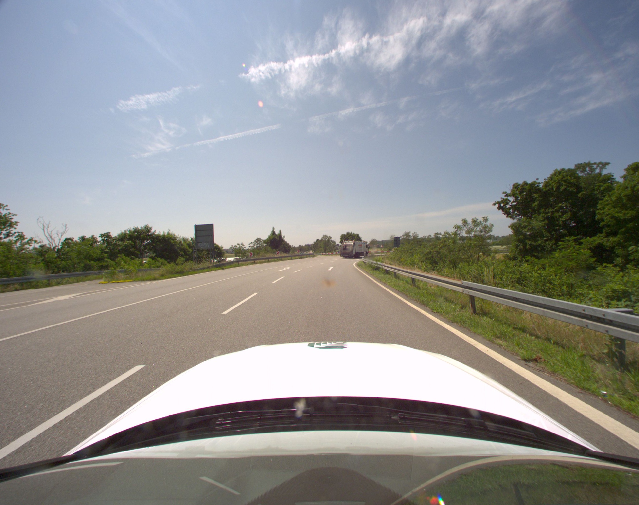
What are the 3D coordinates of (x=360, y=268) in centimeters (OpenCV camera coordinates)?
(328, 153, 2124)

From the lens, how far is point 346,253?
1886 inches

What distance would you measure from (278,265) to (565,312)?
26525 mm

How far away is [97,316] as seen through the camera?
5.98 metres

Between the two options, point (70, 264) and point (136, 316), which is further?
point (70, 264)

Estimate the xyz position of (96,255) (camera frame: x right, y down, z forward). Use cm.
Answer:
(-2143, 40, 2252)

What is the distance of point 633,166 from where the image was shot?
20.5 metres

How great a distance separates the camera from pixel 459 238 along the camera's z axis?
56.7 feet

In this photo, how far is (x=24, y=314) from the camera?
653 centimetres

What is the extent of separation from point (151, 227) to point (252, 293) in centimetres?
3647

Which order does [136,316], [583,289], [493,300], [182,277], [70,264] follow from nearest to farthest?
[493,300]
[136,316]
[583,289]
[182,277]
[70,264]

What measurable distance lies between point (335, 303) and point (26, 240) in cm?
2782

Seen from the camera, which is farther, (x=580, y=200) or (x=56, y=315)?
(x=580, y=200)

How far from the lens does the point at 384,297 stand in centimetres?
794

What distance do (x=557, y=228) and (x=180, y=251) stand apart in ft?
188

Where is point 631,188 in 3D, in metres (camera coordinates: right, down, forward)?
(25.34, -5.09, 19.68)

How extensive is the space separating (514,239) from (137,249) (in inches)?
2161

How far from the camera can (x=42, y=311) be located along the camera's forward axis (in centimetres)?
697

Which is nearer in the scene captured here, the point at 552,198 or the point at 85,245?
the point at 85,245

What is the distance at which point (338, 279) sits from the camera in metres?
12.8

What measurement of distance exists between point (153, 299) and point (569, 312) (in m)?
10.3

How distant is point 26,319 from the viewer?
5.89 meters

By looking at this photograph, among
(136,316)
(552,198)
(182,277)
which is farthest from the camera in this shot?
(552,198)
